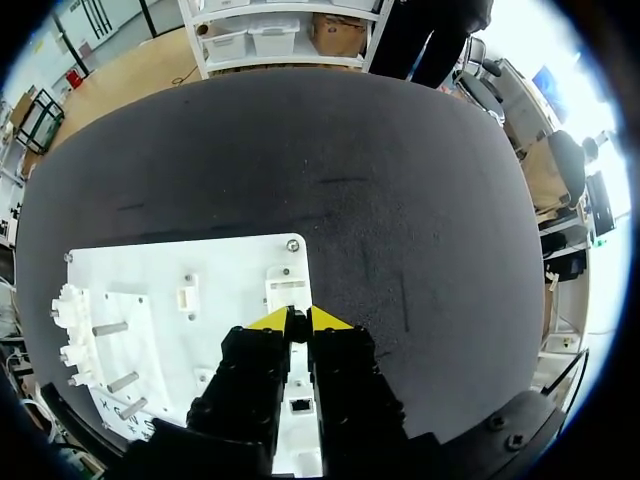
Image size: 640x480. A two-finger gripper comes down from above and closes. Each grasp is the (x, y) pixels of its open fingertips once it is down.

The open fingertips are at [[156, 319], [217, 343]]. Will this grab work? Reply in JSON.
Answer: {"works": false, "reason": "misses"}

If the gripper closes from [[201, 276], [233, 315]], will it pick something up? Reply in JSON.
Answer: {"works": false, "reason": "misses"}

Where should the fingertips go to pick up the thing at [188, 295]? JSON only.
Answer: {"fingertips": [[172, 296], [207, 299]]}

